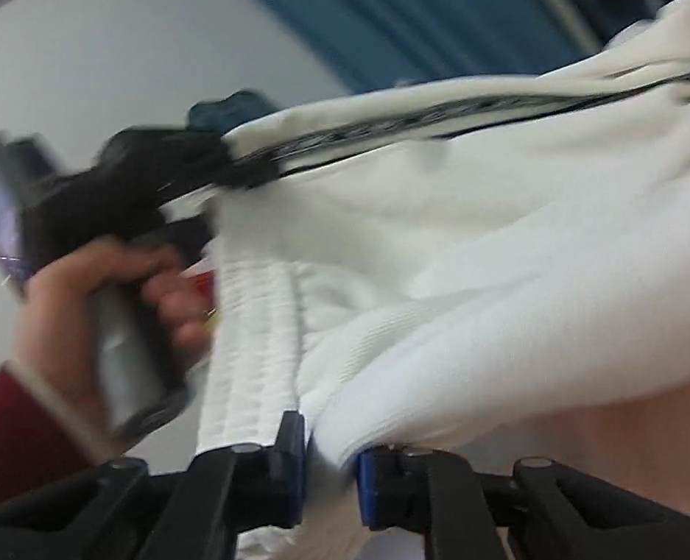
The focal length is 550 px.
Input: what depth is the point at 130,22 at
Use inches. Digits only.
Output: 76.4
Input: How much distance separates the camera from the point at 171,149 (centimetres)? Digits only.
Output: 31.4
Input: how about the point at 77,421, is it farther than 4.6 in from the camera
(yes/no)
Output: Yes
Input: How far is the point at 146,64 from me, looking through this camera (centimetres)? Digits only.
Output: 192.5
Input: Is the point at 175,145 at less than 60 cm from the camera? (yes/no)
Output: Yes
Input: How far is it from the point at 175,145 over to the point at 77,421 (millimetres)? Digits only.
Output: 172
